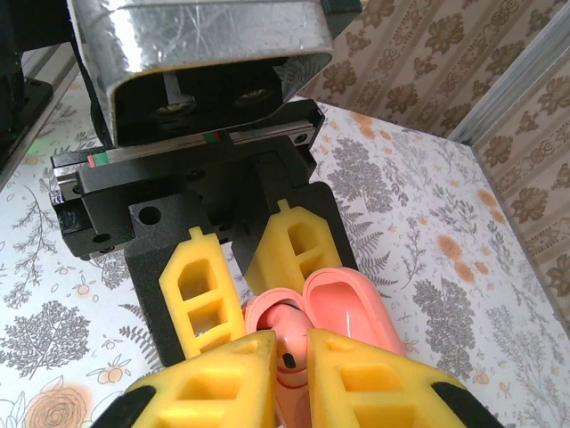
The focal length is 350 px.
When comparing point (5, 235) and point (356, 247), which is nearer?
point (5, 235)

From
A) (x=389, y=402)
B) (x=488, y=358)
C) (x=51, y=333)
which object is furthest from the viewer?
(x=488, y=358)

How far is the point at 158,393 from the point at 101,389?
0.864ft

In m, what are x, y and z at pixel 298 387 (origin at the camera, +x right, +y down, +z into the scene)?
(0.003, 0.049, 0.098)

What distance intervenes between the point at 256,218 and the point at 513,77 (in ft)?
2.440

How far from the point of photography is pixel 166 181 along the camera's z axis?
0.106 meters

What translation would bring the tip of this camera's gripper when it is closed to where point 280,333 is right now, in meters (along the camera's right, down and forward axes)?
(-0.003, -0.002, 0.003)

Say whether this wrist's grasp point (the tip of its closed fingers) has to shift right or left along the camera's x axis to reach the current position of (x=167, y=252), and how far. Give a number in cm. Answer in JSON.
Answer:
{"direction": "left", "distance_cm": 3.5}

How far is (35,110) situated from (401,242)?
1.580 feet

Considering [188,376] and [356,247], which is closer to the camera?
[188,376]

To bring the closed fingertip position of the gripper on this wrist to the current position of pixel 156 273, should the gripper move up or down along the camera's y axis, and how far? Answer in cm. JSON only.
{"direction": "up", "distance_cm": 1.9}

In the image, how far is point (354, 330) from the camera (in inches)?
3.89

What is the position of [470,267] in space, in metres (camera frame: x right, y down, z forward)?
(0.262, 0.077, 0.494)

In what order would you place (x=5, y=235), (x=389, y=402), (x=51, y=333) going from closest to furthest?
1. (x=389, y=402)
2. (x=51, y=333)
3. (x=5, y=235)

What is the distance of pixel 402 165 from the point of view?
593 mm

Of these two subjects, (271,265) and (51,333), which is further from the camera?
(51,333)

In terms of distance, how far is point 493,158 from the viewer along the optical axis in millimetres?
710

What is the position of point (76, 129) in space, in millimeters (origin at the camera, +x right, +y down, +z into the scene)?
(-253, -100, 412)

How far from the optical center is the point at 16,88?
0.338 metres

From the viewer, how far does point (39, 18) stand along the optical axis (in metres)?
0.164

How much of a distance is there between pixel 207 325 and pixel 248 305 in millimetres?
15

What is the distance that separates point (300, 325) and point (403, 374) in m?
0.036

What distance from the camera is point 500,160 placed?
0.692 meters

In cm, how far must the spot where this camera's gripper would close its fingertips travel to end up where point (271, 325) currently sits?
1.1

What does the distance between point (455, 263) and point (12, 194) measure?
1.762 ft

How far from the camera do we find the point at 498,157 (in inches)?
27.59

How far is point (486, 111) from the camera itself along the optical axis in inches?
28.15
